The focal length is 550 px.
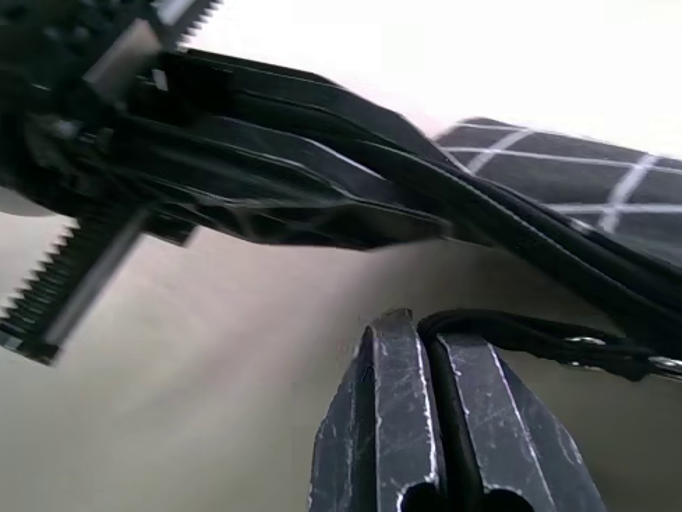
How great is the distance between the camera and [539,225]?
9.4 cm

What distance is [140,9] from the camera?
0.11 metres

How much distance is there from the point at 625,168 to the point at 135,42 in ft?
0.33

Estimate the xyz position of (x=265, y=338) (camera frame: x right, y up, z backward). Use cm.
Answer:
(-2.1, -2.3, -15.5)

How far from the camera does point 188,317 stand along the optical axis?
6.38 inches

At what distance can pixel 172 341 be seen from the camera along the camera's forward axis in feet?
0.52

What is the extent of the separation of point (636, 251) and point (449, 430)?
45 mm

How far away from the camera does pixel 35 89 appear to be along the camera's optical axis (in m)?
0.10

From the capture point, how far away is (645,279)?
0.08 meters

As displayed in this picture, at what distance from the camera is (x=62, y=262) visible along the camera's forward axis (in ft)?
0.38

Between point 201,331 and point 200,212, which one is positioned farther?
point 201,331

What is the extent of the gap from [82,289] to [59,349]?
13 millimetres

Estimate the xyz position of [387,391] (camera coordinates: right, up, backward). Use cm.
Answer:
(0.6, -1.7, -6.8)

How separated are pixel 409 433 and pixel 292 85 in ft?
0.26

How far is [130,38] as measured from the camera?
0.350 feet

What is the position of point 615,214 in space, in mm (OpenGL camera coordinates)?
(50, 8, -97)

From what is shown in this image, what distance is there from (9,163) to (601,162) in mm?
124

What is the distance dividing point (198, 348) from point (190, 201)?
57mm

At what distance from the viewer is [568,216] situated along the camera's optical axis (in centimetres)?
9.5

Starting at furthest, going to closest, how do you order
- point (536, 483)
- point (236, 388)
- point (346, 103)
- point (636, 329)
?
point (236, 388), point (346, 103), point (636, 329), point (536, 483)

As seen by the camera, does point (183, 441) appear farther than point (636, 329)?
Yes

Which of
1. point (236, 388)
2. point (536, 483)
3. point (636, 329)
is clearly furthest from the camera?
point (236, 388)

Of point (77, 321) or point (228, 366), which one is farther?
point (228, 366)
